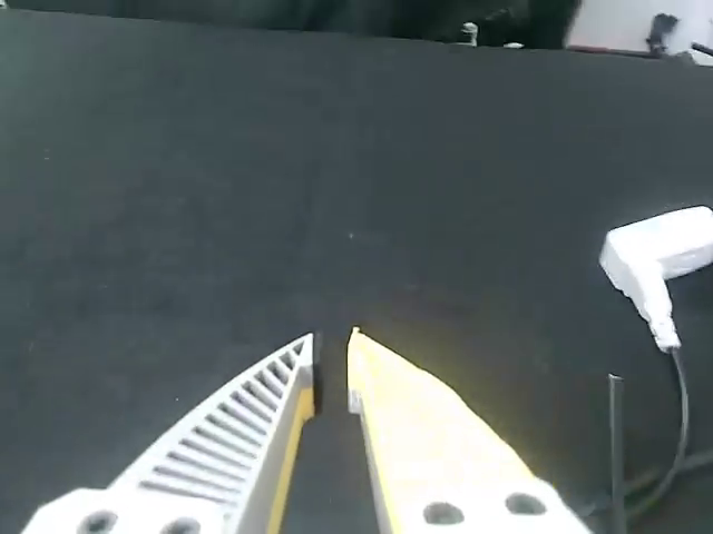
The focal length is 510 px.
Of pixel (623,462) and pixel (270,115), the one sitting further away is pixel (270,115).
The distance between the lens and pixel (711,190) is 29.6 centimeters.
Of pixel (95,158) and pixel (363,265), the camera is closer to pixel (363,265).
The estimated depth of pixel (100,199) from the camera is 29.1 centimeters.
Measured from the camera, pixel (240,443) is 8.9 centimeters away.
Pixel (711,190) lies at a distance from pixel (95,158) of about 36.8 centimeters.
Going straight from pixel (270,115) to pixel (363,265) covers 13.9 centimeters.
